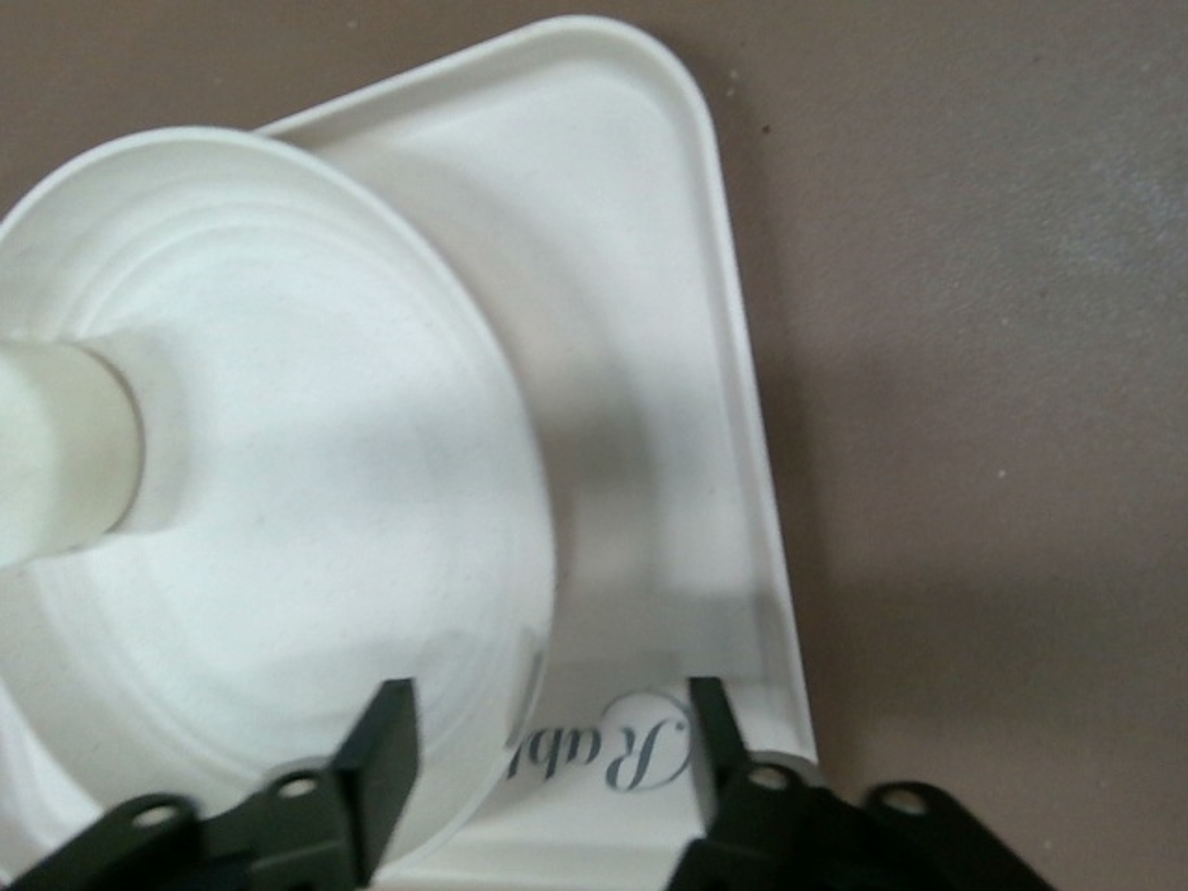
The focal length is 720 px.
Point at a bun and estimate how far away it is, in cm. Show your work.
Pixel: (58, 474)
Edge pixels: (71, 346), (71, 550)
Span in the image = 550 - 346 = 204 px
Real span ≈ 6.0 cm
Distance = focal length · real span / span in the image = 720 · 6.0 / 204 = 21.2 cm
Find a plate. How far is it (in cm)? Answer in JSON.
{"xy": [318, 502], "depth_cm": 20.2}
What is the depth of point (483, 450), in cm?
18.2
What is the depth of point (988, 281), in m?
0.147
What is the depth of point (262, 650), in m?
0.217
